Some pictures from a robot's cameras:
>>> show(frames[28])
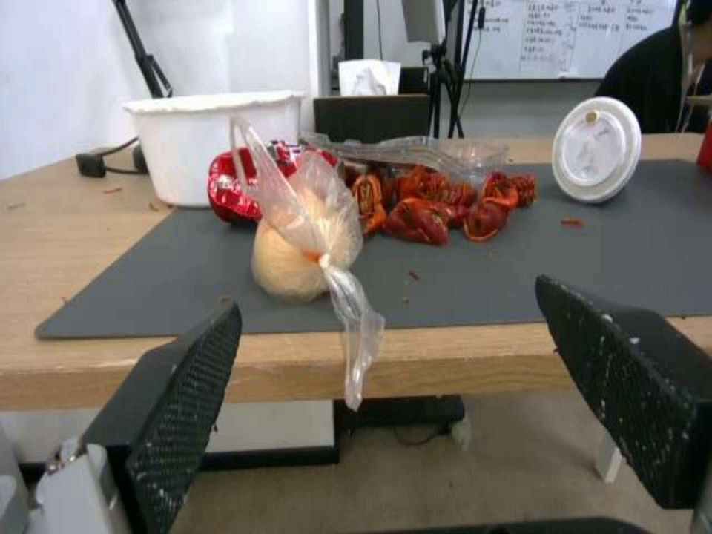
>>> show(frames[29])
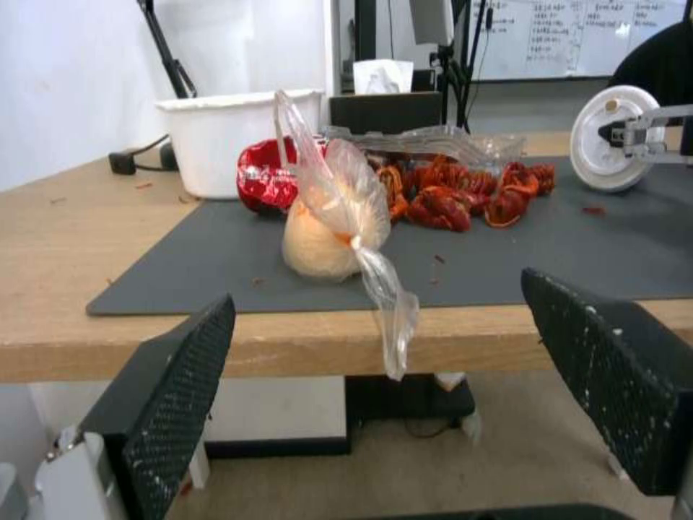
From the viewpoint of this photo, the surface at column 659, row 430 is 6.8cm away.
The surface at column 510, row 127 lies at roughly 268.6cm from the camera.
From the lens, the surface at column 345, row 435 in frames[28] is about 120.1cm away.
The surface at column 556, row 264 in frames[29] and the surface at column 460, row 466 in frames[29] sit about 93.6cm from each other.
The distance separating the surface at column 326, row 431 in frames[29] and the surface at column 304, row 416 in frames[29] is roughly 8.0cm.
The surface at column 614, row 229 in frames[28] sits 36.4cm from the camera.
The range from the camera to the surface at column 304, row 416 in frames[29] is 109.6cm.
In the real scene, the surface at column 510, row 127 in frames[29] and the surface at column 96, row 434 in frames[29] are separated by 304.3cm, point to point.
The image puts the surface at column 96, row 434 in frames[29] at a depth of 6.6cm.
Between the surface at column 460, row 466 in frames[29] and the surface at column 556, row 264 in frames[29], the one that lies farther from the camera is the surface at column 460, row 466 in frames[29].
